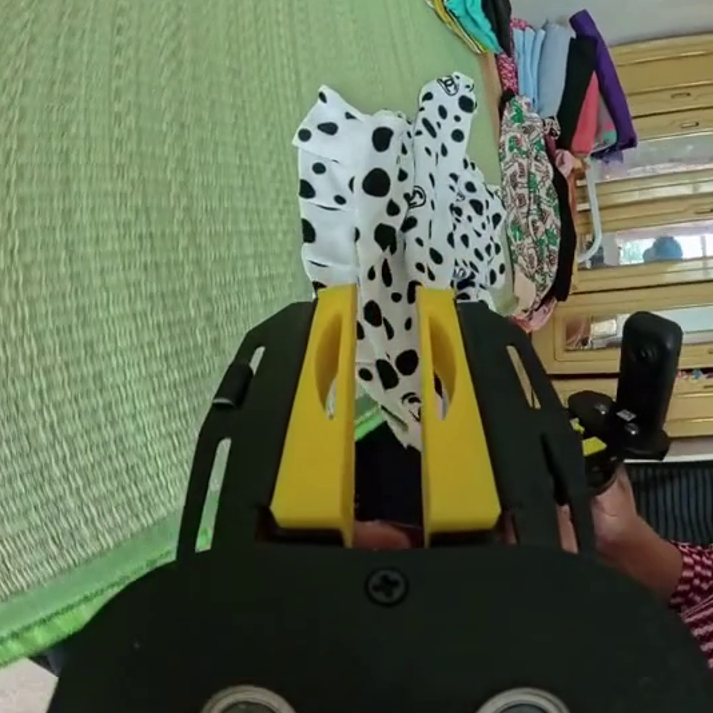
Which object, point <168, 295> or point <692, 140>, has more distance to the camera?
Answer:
Point <692, 140>
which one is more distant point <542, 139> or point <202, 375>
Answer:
Point <542, 139>
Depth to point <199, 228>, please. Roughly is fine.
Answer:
205 millimeters
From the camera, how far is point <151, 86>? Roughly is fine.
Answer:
166 millimeters
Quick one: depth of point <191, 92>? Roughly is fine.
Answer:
189 millimeters
